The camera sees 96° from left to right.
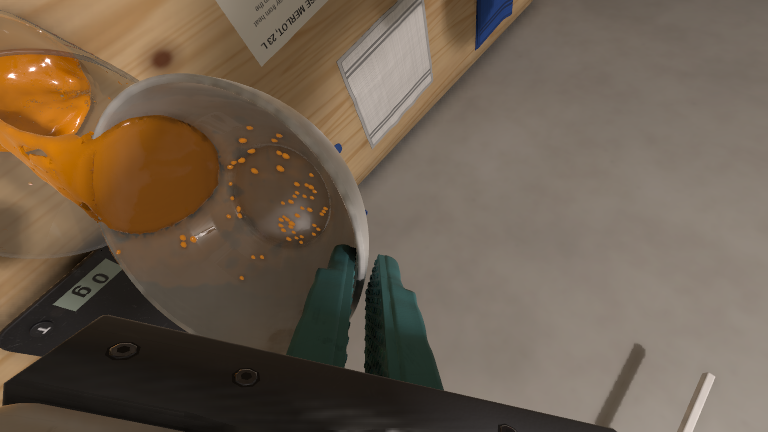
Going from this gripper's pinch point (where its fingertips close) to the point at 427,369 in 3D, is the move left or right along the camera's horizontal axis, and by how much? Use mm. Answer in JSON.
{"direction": "right", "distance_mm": 24}

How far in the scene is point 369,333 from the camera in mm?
136

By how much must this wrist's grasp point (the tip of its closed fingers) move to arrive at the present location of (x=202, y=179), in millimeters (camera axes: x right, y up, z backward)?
(-98, 51, -29)

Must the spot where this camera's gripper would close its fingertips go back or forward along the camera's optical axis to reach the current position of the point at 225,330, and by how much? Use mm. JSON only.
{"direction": "forward", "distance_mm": 26}

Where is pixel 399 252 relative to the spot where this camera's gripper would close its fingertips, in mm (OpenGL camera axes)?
(39, -34, -418)

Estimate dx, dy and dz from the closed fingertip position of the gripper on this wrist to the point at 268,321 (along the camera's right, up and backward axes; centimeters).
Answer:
(-5.9, -3.6, -3.1)

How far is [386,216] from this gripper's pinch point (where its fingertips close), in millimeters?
460

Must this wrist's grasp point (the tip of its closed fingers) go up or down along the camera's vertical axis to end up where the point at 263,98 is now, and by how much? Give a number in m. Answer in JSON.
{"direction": "up", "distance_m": 0.075}

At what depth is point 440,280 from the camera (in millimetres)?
562

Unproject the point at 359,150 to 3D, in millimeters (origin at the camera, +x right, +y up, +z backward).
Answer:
(-44, 119, -633)

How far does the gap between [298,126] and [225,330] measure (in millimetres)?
141

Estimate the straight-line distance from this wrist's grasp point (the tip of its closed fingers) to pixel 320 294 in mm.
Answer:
64

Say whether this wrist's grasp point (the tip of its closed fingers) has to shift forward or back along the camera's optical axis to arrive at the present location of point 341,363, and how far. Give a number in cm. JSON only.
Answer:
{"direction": "back", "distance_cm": 9.3}

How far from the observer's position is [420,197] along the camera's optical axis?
2.132 ft

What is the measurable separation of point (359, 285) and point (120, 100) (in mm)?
131

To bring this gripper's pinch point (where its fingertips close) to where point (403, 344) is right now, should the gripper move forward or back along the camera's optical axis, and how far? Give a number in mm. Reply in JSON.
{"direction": "back", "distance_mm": 78}

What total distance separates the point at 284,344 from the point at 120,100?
14.3 cm

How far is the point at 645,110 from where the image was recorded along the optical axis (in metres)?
0.66

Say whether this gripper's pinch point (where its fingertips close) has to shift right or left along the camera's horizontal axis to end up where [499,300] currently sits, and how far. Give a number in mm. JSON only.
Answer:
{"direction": "right", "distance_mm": 187}

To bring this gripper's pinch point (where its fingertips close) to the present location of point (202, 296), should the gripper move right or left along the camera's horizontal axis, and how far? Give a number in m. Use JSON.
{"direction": "left", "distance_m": 0.101}
